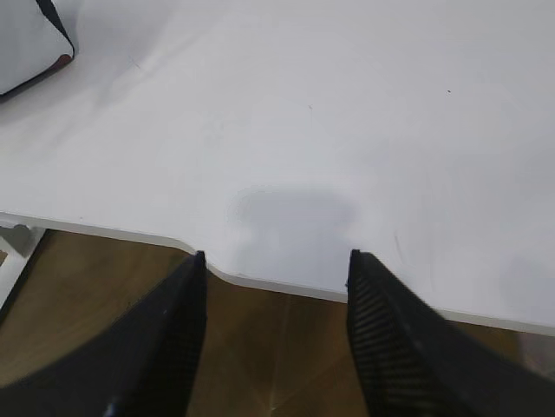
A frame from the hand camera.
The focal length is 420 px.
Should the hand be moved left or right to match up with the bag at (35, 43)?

left

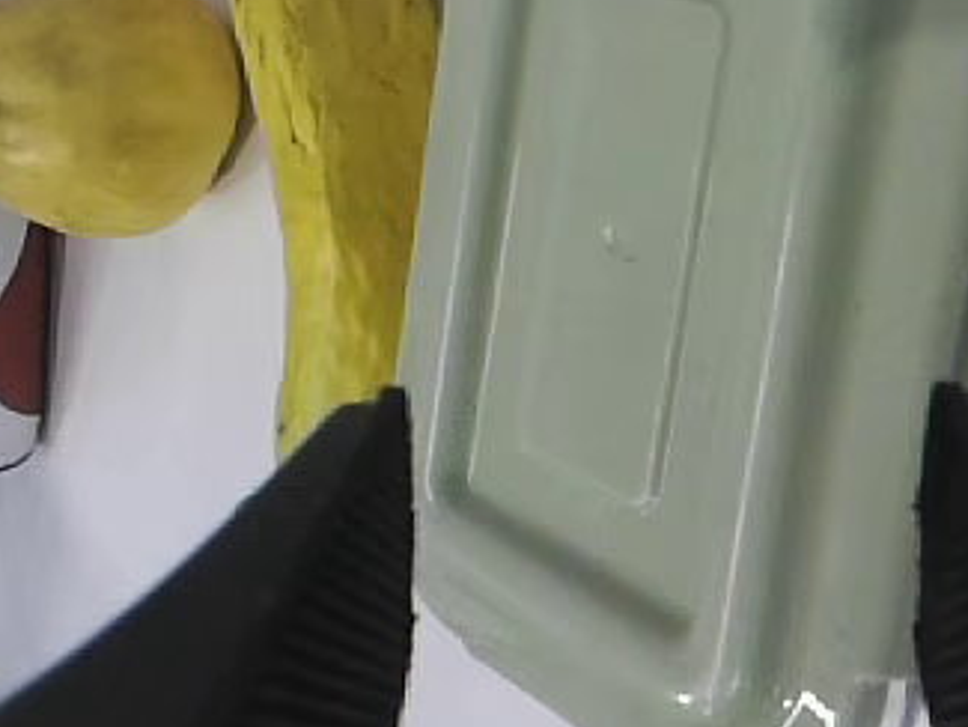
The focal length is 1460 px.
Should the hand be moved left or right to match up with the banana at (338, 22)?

left

